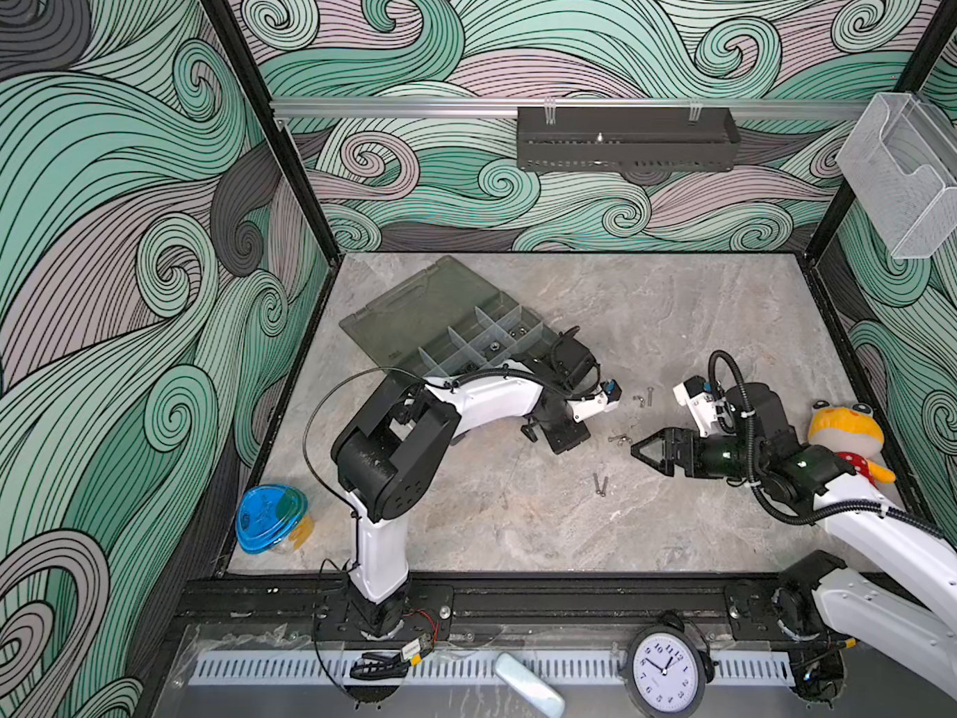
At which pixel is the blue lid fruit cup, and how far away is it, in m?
(272, 518), 0.742 m
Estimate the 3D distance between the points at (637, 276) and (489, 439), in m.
0.51
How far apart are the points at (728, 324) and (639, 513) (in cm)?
46.5
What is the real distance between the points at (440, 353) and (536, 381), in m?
0.44
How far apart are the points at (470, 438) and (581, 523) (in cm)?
24.9
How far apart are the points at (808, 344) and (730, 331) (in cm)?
16.0
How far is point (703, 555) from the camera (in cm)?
80.7
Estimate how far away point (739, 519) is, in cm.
84.2
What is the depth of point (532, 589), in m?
0.78
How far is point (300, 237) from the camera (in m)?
1.13
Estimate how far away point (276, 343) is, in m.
1.04
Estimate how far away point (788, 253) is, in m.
1.25
